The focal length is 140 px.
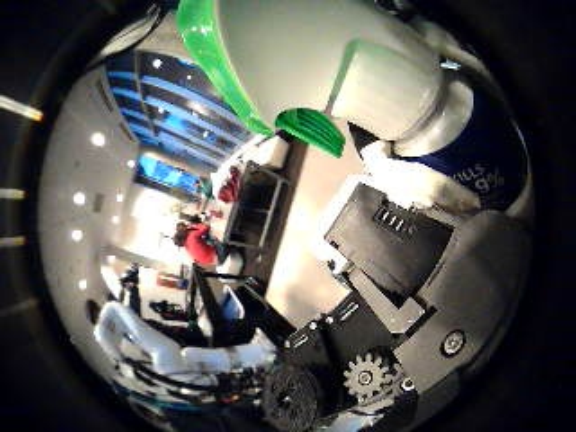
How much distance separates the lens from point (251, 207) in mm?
2298

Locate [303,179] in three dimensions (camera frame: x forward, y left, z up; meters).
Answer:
(0.633, -0.073, 0.160)

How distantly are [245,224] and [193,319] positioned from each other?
5.621 ft

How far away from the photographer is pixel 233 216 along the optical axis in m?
1.311

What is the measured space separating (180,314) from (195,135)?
451.9 centimetres

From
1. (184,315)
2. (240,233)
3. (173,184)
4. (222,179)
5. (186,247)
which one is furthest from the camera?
(173,184)

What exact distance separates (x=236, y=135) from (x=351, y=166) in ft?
12.071

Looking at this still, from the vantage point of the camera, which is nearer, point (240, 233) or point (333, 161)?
point (333, 161)

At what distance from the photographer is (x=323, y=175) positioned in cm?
54.8

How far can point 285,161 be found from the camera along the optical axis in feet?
6.748

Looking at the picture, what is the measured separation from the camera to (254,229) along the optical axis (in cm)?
204.4

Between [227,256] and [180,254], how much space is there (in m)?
4.644

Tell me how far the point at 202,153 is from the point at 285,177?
4062 millimetres

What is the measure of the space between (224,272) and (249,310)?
4.323 feet

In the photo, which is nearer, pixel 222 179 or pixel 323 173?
pixel 323 173

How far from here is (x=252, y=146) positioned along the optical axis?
264.3cm

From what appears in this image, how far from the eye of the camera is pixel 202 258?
5.497 ft

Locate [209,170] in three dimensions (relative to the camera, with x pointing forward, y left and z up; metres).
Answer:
(5.273, 3.408, 1.861)

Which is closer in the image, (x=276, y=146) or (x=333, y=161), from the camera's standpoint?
(x=333, y=161)

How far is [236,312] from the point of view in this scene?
755mm

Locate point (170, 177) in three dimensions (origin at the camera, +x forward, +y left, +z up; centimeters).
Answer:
(461.8, 513.1, 154.6)

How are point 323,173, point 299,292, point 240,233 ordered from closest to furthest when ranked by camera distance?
1. point 299,292
2. point 323,173
3. point 240,233

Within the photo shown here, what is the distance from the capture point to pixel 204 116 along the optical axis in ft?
8.400
